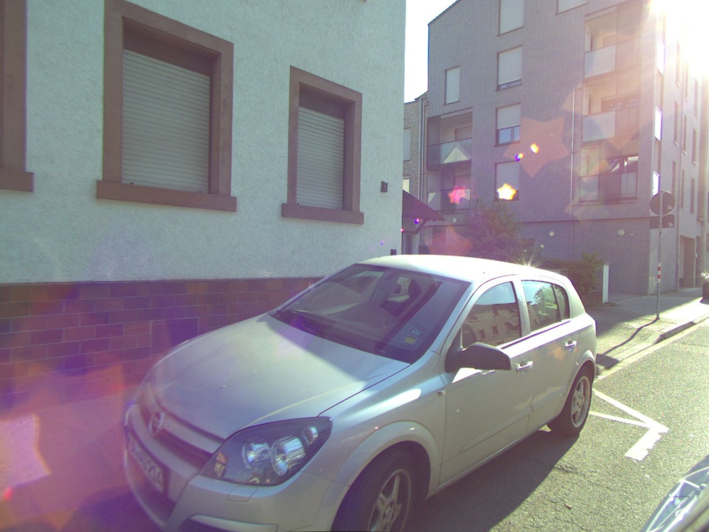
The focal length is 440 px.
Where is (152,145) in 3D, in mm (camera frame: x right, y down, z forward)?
(-2121, -1217, 4520)

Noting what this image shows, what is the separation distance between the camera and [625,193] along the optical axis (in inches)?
780

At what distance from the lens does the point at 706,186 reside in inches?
1218

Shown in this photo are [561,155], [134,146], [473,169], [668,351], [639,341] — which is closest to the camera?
[134,146]

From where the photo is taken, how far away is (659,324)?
9.86m

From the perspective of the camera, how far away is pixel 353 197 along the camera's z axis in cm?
639

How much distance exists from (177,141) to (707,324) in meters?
12.8

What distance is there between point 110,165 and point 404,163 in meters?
4.47

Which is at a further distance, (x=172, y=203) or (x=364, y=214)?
(x=364, y=214)

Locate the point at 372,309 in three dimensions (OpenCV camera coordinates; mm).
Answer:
(158, 383, 4091)

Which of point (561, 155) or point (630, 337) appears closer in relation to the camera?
point (630, 337)

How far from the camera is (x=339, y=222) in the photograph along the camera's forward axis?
625cm

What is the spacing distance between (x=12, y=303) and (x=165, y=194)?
5.23 ft

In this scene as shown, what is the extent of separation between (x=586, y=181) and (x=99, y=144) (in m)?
21.9

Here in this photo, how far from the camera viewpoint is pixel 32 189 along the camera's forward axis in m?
3.66

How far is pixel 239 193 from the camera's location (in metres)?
5.10

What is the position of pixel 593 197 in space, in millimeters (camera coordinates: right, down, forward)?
(11030, -3051, 20707)

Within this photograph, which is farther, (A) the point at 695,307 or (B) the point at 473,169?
(B) the point at 473,169

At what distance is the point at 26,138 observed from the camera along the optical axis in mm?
3586

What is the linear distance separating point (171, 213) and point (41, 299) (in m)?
1.41

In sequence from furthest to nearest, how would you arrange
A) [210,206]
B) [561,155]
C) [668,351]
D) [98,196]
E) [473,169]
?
[473,169] → [561,155] → [668,351] → [210,206] → [98,196]

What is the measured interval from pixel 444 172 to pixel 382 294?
25.5m

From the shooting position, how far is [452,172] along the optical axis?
2804 centimetres
